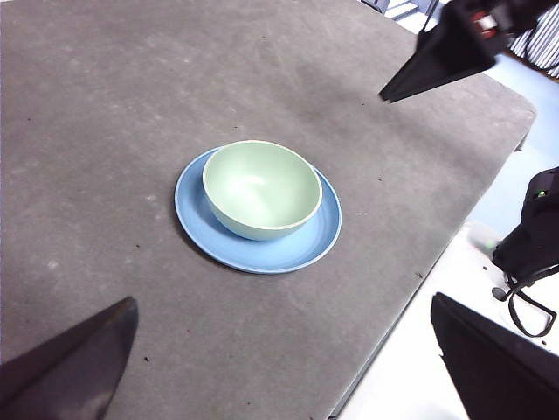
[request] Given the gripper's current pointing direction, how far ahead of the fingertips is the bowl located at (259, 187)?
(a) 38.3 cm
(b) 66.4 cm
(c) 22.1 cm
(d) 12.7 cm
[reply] (a) 38.3 cm
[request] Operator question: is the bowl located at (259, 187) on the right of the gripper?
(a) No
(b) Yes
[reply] (a) No
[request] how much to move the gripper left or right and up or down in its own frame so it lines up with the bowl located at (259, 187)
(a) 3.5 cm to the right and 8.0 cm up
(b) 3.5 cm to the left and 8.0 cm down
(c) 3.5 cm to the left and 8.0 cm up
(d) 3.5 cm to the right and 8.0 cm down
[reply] (b) 3.5 cm to the left and 8.0 cm down
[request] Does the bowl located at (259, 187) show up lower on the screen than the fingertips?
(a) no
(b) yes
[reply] (a) no
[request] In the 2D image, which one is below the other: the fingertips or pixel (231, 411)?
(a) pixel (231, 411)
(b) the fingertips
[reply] (a) pixel (231, 411)
